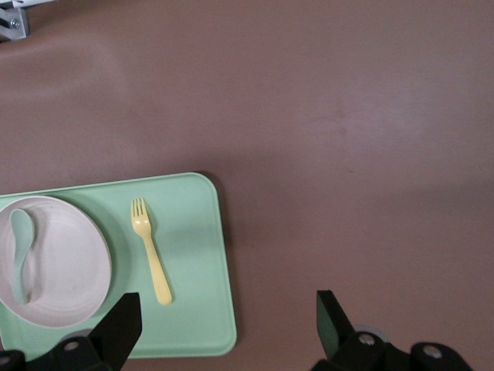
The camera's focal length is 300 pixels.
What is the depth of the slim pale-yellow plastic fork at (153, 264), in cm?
44.0
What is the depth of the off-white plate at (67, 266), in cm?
45.9
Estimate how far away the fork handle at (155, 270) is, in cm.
44.3
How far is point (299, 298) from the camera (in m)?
0.41
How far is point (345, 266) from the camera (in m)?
0.40
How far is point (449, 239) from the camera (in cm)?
37.8
